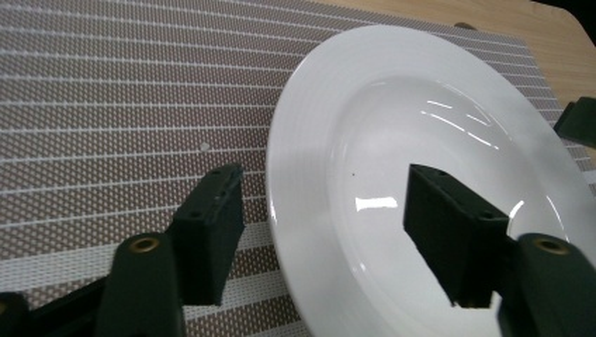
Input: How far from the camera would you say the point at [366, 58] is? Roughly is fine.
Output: The z-distance from the camera to the point at [366, 58] is 16 cm.
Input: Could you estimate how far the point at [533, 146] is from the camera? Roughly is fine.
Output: The camera sees the point at [533, 146] at a depth of 20 cm.
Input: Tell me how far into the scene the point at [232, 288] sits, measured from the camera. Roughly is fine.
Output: The picture puts the point at [232, 288] at a depth of 13 cm.
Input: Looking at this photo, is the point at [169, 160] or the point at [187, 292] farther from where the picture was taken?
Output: When the point at [169, 160] and the point at [187, 292] are compared by camera distance, the farther is the point at [169, 160].
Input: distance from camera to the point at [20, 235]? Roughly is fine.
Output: Seen from the camera, the point at [20, 235] lies at a depth of 11 cm.
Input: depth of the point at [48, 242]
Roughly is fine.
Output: The point at [48, 242] lies at roughly 11 cm from the camera.
